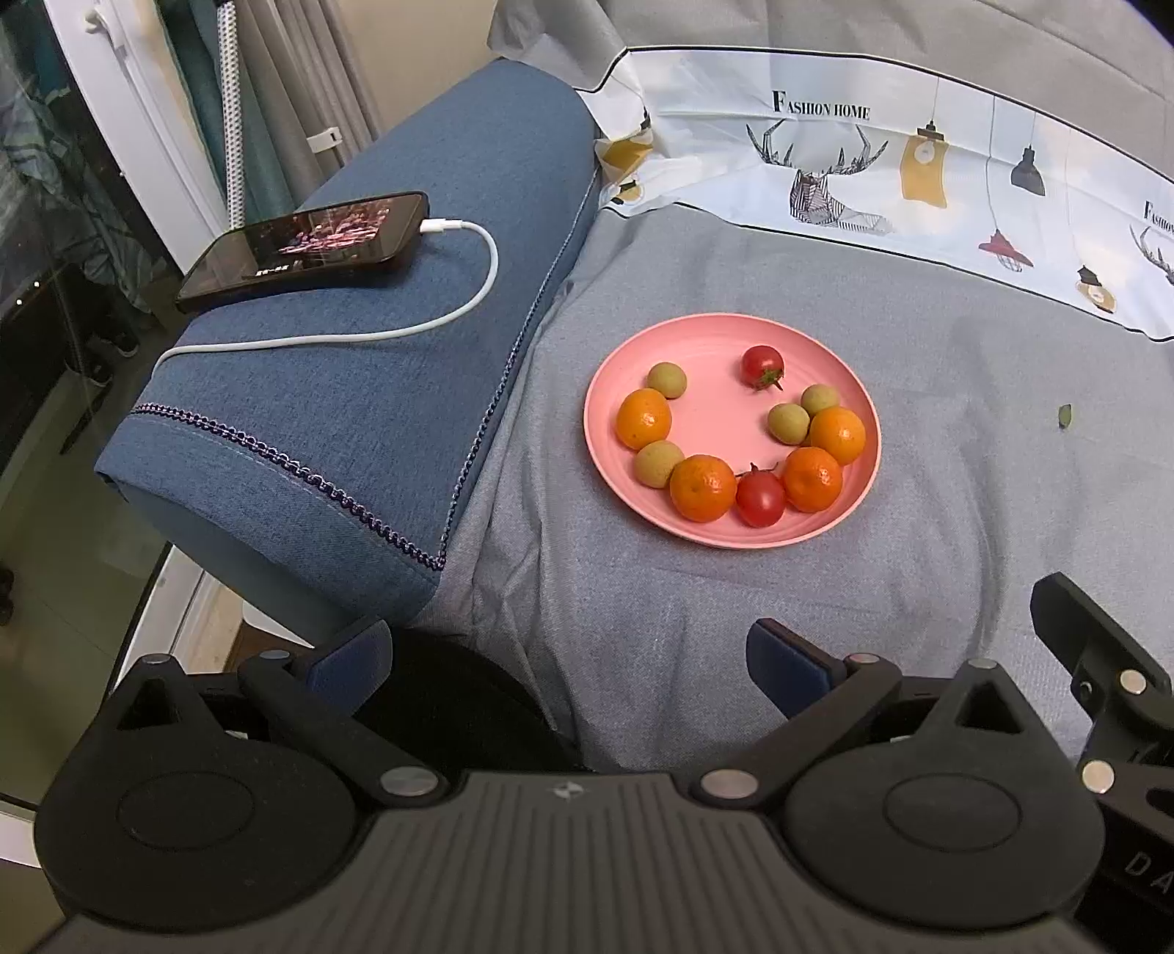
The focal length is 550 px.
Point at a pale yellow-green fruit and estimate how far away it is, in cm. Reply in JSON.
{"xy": [654, 465], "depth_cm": 31.7}
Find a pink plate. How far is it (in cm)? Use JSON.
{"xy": [719, 419], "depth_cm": 35.4}
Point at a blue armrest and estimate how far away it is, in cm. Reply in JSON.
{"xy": [315, 478], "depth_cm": 21.3}
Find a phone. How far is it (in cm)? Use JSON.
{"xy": [336, 243], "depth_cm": 25.4}
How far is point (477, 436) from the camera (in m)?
0.330
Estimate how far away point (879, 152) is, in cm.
47.4
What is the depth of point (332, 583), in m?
0.219
